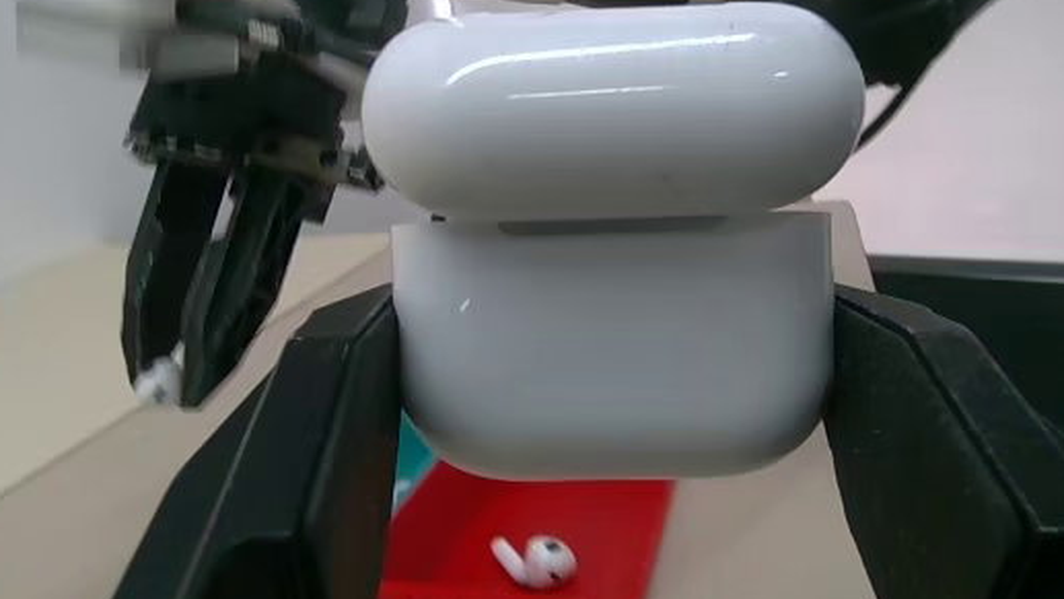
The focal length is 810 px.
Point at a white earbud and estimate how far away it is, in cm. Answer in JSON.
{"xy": [546, 565], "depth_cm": 24.8}
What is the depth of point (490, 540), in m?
0.281
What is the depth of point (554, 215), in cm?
8.3
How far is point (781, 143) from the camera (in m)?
0.076
